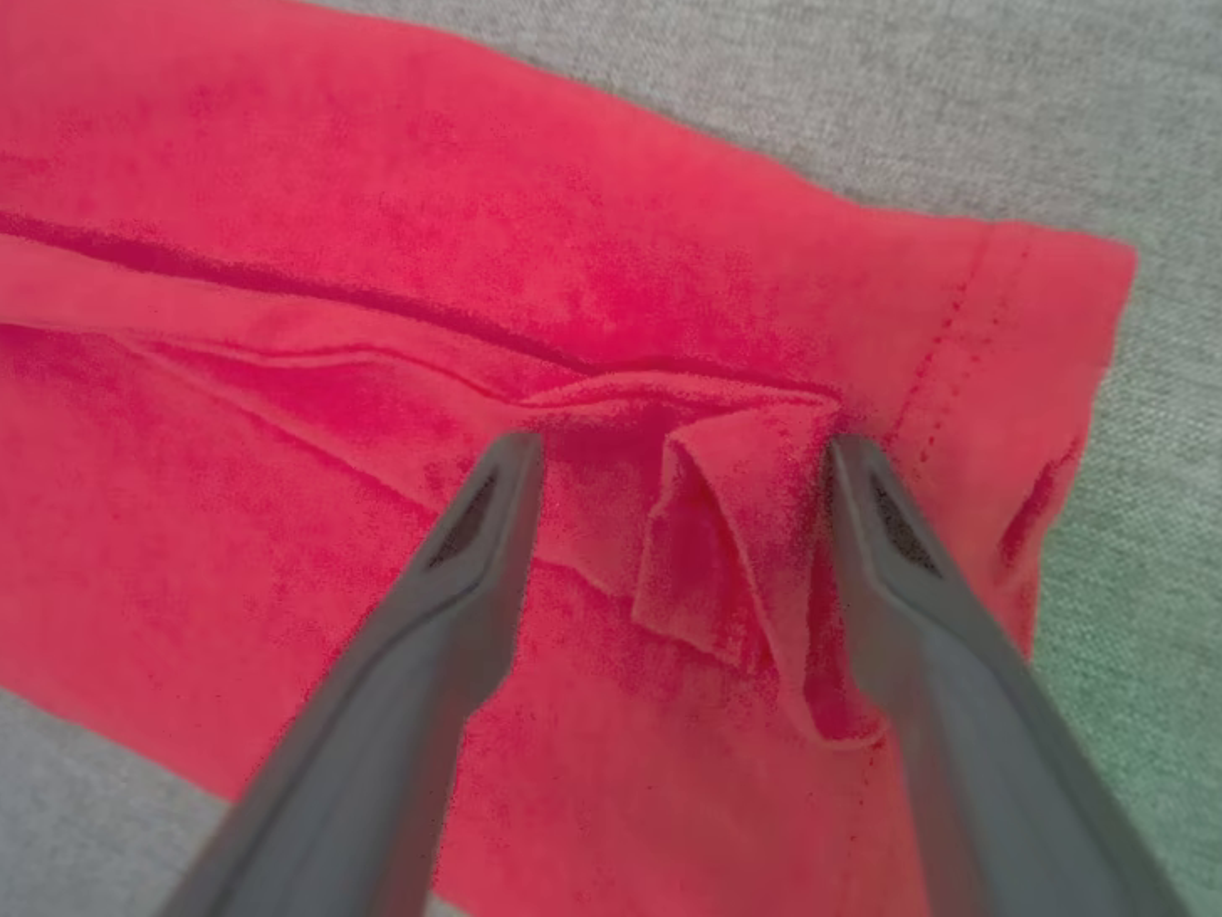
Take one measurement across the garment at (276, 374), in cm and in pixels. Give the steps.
True size ~ 13.5 cm
Opposite edges: (156, 759), (386, 23)
Apparent size = sqrt((386 - 156)**2 + (759 - 23)**2) = 771 px
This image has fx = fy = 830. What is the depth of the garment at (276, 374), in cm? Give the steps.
Distance from the camera = focal length * true size / apparent size = 830 * 13.5 / 771 = 14.5 cm
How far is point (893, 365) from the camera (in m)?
0.114
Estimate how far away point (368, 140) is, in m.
0.143
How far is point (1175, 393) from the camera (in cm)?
11.5
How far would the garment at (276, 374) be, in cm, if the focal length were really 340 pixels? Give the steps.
Distance from the camera = focal length * true size / apparent size = 340 * 13.5 / 771 = 6.0 cm
